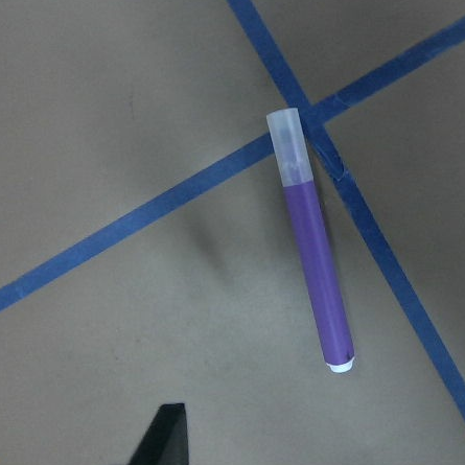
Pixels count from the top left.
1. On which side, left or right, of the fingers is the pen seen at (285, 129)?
Compared with the jaws, the pen seen at (285, 129) is off to the left.
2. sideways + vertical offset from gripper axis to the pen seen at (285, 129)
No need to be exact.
The alignment correction needed for the pen seen at (285, 129) in the gripper's own frame is 0.02 m left and 0.10 m up.
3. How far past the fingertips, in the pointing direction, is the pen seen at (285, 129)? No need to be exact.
In the pointing direction, the distance still to close between the jaws and the pen seen at (285, 129) is 0.08 m.
